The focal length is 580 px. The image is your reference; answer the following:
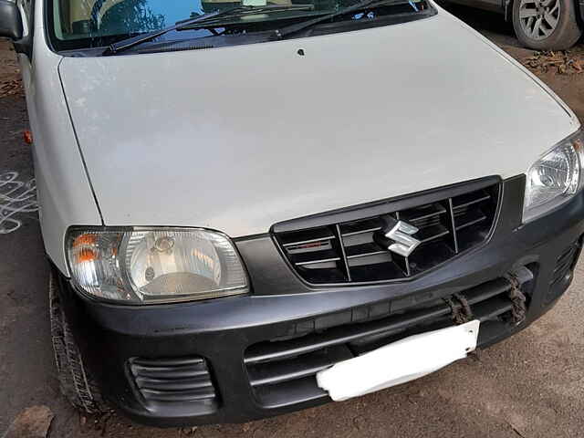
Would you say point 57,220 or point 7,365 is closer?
point 57,220

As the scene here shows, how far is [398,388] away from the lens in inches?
85.0

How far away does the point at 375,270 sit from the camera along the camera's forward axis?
160 cm

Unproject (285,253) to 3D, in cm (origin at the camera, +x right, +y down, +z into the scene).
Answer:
(-2, 9, 151)

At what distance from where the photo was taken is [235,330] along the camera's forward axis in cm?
149

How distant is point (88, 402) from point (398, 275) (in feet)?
3.71

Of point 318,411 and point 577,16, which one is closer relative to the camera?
point 318,411

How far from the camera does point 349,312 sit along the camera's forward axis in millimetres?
1561

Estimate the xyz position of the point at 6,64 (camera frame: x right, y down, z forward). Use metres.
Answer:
(-3.24, -1.76, 6.62)

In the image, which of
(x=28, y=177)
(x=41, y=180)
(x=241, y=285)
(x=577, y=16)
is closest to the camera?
(x=241, y=285)

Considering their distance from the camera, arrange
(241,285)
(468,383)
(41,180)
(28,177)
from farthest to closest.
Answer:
(28,177)
(468,383)
(41,180)
(241,285)

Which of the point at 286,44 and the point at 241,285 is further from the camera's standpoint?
the point at 286,44

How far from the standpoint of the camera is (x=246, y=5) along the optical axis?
237cm

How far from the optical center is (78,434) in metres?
2.02

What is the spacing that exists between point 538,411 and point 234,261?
128 centimetres

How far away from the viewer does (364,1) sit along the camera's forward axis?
2.50m

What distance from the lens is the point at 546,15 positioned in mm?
5516

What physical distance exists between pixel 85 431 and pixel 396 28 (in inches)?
77.1

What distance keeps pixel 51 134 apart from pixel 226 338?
86 cm

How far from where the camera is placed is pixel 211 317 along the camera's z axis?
1.49 m

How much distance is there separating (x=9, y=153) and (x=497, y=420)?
3764mm

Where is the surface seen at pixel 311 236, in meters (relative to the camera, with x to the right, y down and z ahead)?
(0.05, 0.05, 1.55)

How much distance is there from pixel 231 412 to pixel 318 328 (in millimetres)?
351
